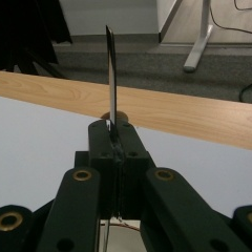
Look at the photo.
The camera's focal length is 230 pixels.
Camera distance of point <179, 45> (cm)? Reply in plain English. Point <179, 45> is at a depth of 166.0 centimeters.
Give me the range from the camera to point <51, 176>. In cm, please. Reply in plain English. Along the camera's viewing axis, point <51, 176> is 29.8 centimeters out.
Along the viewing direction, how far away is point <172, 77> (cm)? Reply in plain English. The camera depth at point <172, 77> is 144.8 centimeters.
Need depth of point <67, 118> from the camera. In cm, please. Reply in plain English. Seen from the camera, point <67, 118> lies at a depth of 36.8 centimeters.
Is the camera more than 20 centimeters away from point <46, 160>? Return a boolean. true
